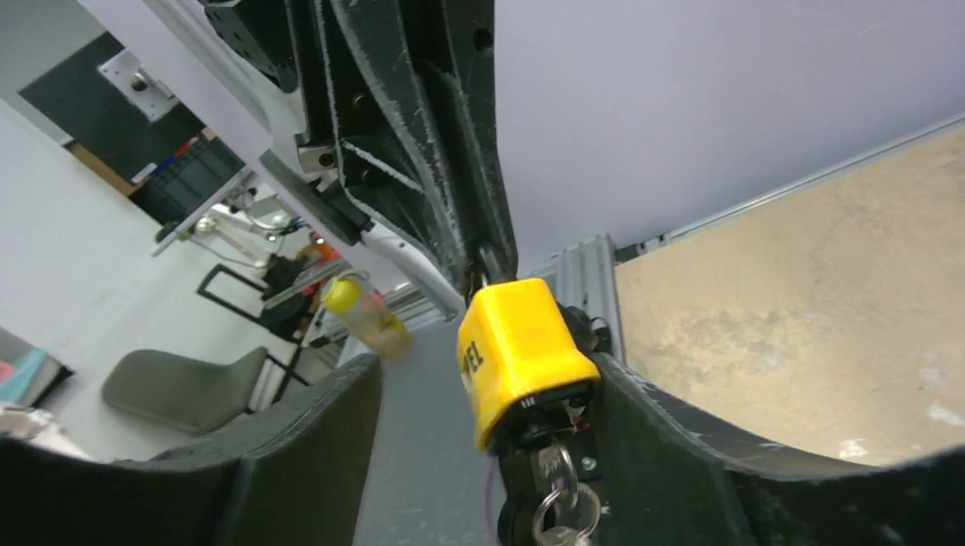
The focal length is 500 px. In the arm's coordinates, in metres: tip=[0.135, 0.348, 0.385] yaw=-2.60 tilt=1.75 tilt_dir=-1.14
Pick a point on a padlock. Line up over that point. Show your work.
Padlock: pixel (518, 347)
Going straight down, the gripper lands: below the picture
Offset right in the picture ≈ 0.020 m
Offset up in the picture ≈ -0.015 m, after correcting for the viewing angle (in raw pixels, the point is above the landing spot)
Picture right, in the arm's axes = (cos(yaw), sin(yaw)) = (cos(-2.60), sin(-2.60)) = (-0.857, -0.516)
Picture up, in the arm's axes = (-sin(yaw), cos(yaw)) = (0.516, -0.857)
Move = offset right * picture right + offset up * picture up = 0.020 * (-0.857, -0.516) + (-0.015) * (0.516, -0.857) = (-0.025, 0.003) m
Goal = tip + move = (0.135, 0.348) + (-0.025, 0.003) = (0.110, 0.351) m
Distance to move = sqrt((-0.025)^2 + 0.003^2) = 0.025 m
Lined up already (within 0.02 m)? 0.025 >= 0.02, so no
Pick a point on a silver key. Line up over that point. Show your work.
Silver key: pixel (553, 469)
Going straight down, the gripper lands: below the picture
Offset right in the picture ≈ 0.012 m
Offset up in the picture ≈ -0.029 m, after correcting for the viewing angle (in raw pixels, the point is above the landing spot)
Picture right, in the arm's axes = (cos(yaw), sin(yaw)) = (cos(-2.60), sin(-2.60)) = (-0.857, -0.516)
Picture up, in the arm's axes = (-sin(yaw), cos(yaw)) = (0.516, -0.857)
Move = offset right * picture right + offset up * picture up = 0.012 * (-0.857, -0.516) + (-0.029) * (0.516, -0.857) = (-0.025, 0.019) m
Goal = tip + move = (0.135, 0.348) + (-0.025, 0.019) = (0.110, 0.367) m
Distance to move = sqrt((-0.025)^2 + 0.019^2) = 0.031 m
Lined up already (within 0.02 m)? 0.031 >= 0.02, so no
